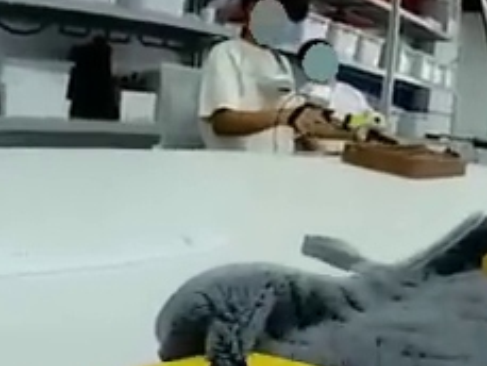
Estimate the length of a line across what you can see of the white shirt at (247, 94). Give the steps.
Physical size ≈ 31.3 cm
Endpoints: (202, 91), (288, 98)
Size in the image = √((288 - 202)² + (98 - 91)²) = 86 px
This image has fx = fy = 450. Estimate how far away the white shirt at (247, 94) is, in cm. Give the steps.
Depth = focal length · physical size / size in the image = 450 · 31.3 / 86 = 163.8 cm
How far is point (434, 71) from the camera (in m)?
3.997
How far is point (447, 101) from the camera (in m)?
4.472
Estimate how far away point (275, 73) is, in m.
1.592
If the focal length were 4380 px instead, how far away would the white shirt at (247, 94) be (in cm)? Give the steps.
Depth = focal length · physical size / size in the image = 4380 · 31.3 / 86 = 1594.1 cm
